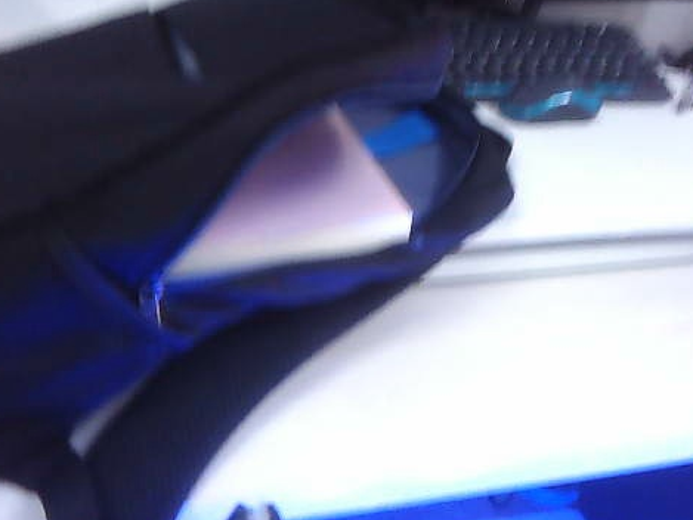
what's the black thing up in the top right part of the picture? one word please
keyboard

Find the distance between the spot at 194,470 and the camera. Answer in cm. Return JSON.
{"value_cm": 32.6}

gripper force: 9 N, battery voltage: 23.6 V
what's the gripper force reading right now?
9 N

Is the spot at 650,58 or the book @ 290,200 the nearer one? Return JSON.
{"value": "book @ 290,200"}

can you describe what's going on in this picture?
a dark bag, which looks like a backpack, is lying unzipped on a white surface. a pinkish item with a pale edge, probably a book, is showing through the opening, along with something blue. there's also a black keyboard with blue-green accents near the top right.

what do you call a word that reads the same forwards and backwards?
it's called a palindrome.

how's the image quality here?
blurry, with blown-out whites

